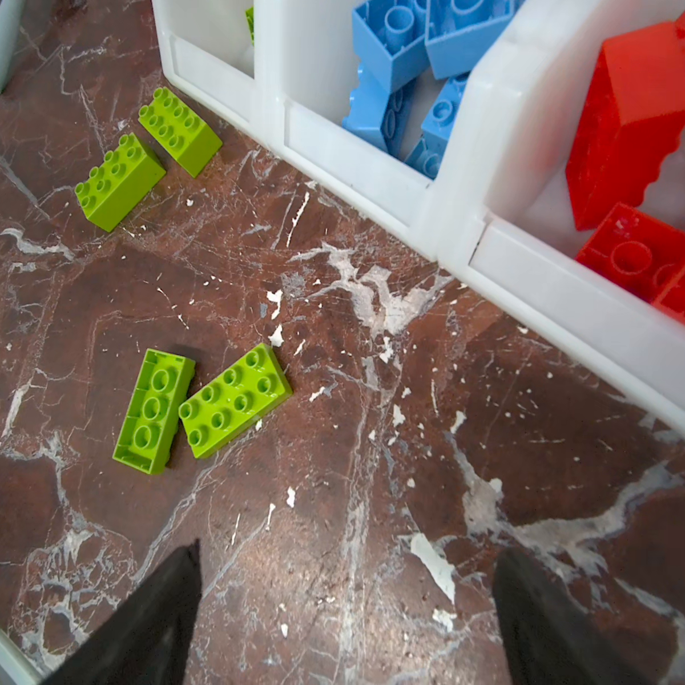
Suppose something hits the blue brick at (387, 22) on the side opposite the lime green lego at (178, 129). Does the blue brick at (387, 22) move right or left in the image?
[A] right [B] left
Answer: [B]
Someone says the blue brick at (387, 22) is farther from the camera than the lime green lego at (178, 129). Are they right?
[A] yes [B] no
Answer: [B]
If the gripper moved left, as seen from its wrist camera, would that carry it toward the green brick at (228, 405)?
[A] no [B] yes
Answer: [B]
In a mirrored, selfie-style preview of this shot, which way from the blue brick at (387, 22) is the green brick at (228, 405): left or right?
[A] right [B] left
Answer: [A]
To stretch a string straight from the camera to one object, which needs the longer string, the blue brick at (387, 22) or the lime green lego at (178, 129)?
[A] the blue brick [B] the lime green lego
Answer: [B]
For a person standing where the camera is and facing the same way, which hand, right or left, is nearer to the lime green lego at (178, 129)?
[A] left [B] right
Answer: [A]
